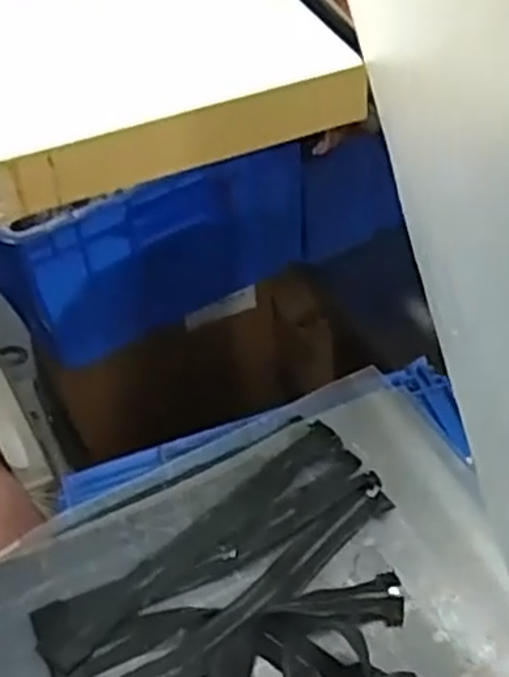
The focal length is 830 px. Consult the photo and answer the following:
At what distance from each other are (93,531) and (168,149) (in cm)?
34.4

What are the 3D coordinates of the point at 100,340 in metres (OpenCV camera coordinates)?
(-0.183, 0.006, 1.046)

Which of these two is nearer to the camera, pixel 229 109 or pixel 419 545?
pixel 229 109

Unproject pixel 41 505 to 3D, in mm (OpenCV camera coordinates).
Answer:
(-226, 180, 912)

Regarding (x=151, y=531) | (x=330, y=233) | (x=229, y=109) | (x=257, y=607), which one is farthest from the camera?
(x=330, y=233)

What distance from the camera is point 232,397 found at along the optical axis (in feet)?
4.129

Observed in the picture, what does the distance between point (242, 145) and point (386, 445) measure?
31.2 centimetres

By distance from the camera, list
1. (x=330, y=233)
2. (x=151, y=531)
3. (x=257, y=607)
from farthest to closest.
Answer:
(x=330, y=233)
(x=151, y=531)
(x=257, y=607)

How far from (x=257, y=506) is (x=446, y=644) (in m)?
0.198

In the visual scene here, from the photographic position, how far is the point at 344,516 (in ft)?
2.242

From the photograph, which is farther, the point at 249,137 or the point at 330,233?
the point at 330,233

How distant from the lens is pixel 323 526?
0.680 metres

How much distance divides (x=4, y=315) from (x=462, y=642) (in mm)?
683

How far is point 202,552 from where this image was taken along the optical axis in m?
0.678

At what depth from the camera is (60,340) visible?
0.991 meters

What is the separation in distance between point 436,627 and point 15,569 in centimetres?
34.3

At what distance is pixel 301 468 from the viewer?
71.6 centimetres

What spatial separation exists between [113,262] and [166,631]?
46.1 centimetres

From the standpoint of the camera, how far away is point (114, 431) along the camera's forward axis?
1.234m

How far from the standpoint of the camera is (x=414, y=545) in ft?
2.166

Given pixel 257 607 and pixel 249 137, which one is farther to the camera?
pixel 257 607

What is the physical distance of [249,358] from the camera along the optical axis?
1.237m

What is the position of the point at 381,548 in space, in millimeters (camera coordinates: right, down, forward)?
(103, 172, 661)
